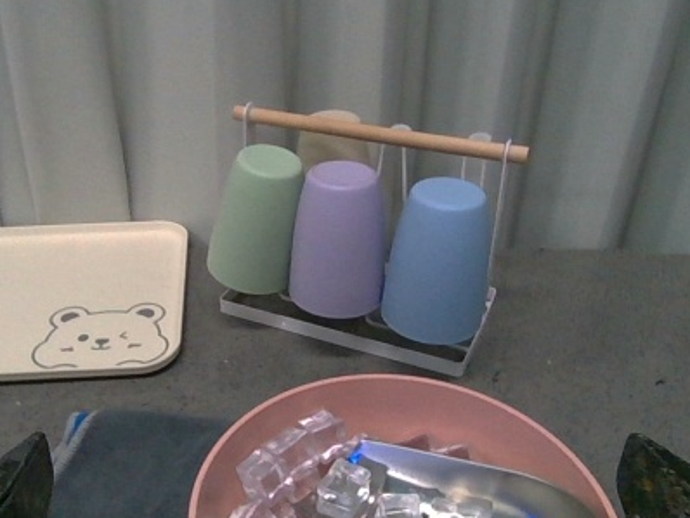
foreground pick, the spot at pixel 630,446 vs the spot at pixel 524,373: spot at pixel 630,446
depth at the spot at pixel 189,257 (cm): 73
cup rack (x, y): 382,134
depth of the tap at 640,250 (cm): No tap visible.
